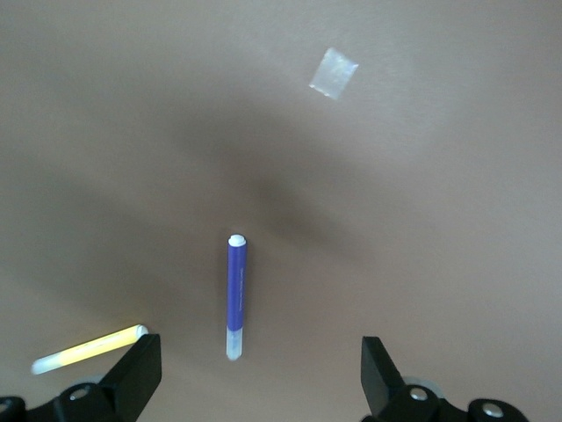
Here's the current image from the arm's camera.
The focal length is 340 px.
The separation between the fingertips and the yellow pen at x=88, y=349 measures 270 mm.
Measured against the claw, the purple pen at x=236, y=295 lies left.
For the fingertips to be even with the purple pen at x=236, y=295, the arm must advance 149 mm.
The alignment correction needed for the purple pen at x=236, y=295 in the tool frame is 34 mm to the left and 26 mm down.
